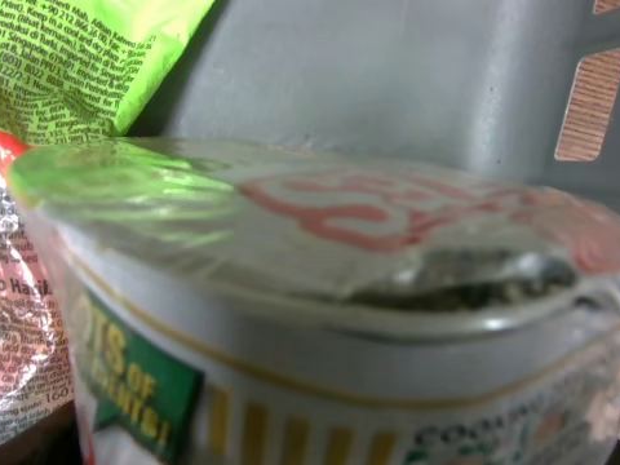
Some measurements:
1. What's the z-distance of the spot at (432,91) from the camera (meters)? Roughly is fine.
Roughly 0.16 meters.
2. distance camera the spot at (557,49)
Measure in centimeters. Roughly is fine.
Roughly 16 centimeters.
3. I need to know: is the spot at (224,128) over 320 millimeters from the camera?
No.
